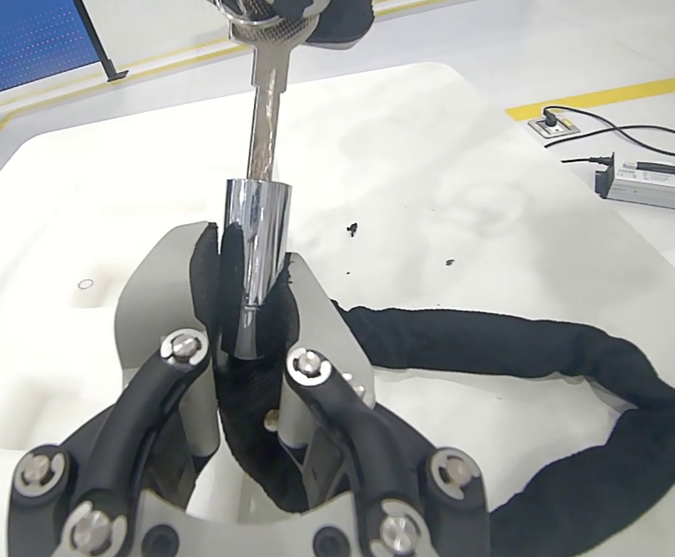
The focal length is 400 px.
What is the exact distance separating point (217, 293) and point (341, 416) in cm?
4.6

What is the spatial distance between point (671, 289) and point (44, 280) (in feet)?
1.305

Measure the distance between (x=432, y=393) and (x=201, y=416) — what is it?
16.3 centimetres

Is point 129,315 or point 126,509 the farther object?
point 129,315

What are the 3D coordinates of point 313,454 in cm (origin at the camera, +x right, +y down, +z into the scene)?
(-0.5, 3.7, 8.6)

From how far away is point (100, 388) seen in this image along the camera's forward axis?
18.8cm

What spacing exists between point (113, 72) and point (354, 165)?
2.909m

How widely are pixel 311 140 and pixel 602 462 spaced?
356 mm

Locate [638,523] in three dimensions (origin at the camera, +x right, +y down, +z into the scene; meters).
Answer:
(0.122, 0.100, 0.182)

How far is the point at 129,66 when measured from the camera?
2.510m

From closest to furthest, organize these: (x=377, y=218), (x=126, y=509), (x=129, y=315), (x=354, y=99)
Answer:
(x=126, y=509) → (x=129, y=315) → (x=377, y=218) → (x=354, y=99)

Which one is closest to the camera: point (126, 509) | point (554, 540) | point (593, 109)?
point (126, 509)

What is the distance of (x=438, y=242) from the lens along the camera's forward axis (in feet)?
1.004

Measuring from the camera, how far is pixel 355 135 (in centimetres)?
42.6

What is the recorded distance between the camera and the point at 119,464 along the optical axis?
63 millimetres

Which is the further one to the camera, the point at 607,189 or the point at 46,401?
the point at 607,189

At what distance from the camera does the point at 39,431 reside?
0.172 metres

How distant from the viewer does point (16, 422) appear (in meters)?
0.174

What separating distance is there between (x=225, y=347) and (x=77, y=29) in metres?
3.171

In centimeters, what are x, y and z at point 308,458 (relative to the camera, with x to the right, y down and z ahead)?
(-0.6, 3.9, 8.8)

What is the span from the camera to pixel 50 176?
16.08 inches

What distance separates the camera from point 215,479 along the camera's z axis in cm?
15.9

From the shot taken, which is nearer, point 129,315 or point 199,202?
point 129,315
